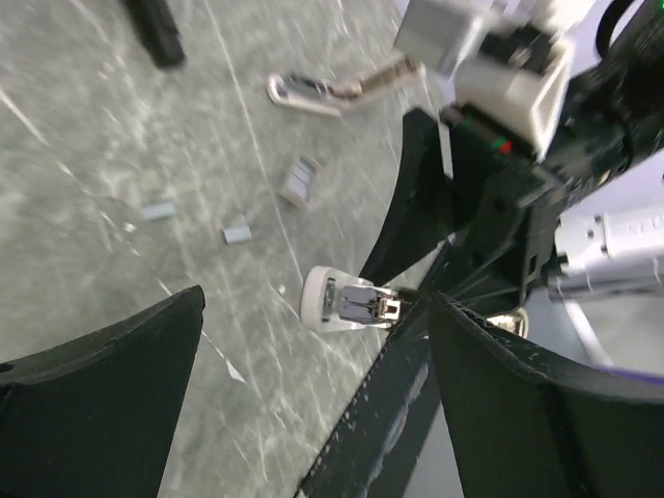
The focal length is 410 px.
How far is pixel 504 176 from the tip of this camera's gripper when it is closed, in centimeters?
9.9

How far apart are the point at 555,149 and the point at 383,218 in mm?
317

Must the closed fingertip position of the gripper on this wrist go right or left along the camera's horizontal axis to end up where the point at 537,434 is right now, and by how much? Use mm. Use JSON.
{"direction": "right", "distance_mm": 42}

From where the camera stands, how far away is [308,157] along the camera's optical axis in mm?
438

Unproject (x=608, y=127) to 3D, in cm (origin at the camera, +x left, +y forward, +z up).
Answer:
(-14.0, 20.2, 6.3)

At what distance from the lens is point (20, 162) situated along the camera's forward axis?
0.262m

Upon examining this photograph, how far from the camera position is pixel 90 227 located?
28.2 cm

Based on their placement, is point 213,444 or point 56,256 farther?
point 213,444

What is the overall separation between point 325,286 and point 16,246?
20.8 cm

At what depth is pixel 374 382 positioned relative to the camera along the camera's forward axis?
435 mm

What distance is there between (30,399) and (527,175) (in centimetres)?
17.9

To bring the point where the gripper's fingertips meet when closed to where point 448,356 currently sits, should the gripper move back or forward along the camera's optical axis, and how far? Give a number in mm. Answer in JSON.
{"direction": "back", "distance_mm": 28}

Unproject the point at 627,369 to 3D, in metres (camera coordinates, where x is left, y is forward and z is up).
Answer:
(-0.645, 0.873, -0.257)

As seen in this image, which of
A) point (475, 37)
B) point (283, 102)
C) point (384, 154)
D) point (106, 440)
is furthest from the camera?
point (384, 154)

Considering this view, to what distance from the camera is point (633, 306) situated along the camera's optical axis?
87.0 centimetres

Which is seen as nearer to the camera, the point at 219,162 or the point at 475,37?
the point at 475,37

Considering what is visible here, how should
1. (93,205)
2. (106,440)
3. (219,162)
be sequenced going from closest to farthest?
(106,440), (93,205), (219,162)

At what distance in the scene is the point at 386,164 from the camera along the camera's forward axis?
54.3cm

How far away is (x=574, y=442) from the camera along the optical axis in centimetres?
6.0

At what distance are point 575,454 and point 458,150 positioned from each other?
179 mm

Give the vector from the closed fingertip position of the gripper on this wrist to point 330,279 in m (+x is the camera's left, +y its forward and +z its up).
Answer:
(-0.006, 0.031, 0.005)

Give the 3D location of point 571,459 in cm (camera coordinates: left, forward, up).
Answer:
(-3.7, 6.2, -3.2)

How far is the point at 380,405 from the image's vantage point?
0.432 m

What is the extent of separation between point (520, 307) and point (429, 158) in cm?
10.3

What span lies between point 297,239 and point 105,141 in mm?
186

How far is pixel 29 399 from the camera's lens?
65 millimetres
